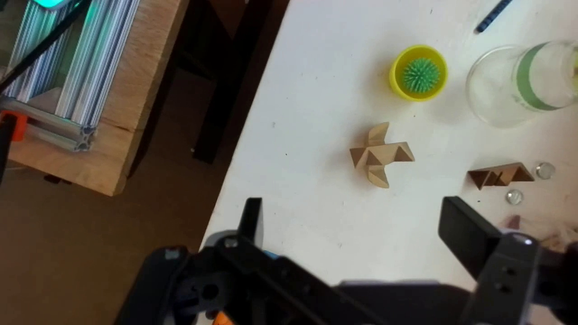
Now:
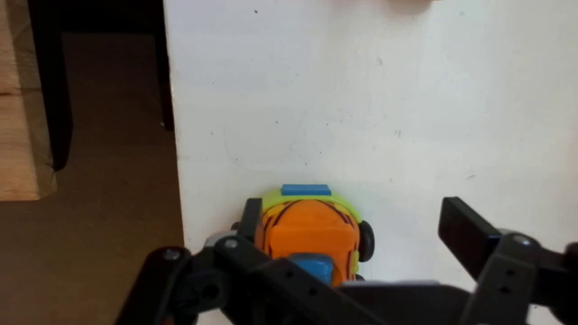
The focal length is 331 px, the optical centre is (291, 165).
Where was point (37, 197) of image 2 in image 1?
[111, 194]
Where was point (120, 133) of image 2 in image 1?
[156, 146]
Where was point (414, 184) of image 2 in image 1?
[337, 277]
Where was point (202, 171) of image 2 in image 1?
[221, 223]
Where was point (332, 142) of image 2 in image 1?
[299, 235]
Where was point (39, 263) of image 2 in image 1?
[40, 223]
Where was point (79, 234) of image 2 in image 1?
[84, 212]
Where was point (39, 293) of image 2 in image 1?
[26, 248]
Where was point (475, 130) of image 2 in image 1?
[381, 260]
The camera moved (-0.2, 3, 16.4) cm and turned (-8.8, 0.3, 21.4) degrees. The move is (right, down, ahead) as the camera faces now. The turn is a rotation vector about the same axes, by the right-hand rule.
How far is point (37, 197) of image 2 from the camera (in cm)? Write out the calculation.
In image 1: (111, 194)
Lens distortion: small
Corrected for the turn = (111, 194) rotated by (8.8, -0.3, -21.4) degrees = (125, 207)
Shift in x = 125 − 37 = 88 px
Pixels from centre = 125 − 291 = -166 px
Depth = (focal length × move right − pixels from centre × move ahead) ÷ shift = (331 × (-0.2) − (-166) × 16.4) ÷ 88 = (-66.2 − (-2722.4)) ÷ 88 = 2656.2 ÷ 88 = 30.2 cm
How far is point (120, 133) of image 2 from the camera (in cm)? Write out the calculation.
In image 1: (156, 146)
Lens distortion: small
Corrected for the turn = (156, 146) rotated by (8.8, -0.3, -21.4) degrees = (146, 147)
Shift in x = 146 − 120 = 26 px
Pixels from centre = 146 − 291 = -145 px
Depth = (focal length × move right − pixels from centre × move ahead) ÷ shift = (331 × (-0.2) − (-145) × 16.4) ÷ 26 = (-66.2 − (-2378)) ÷ 26 = 2311.8 ÷ 26 = 88.9 cm
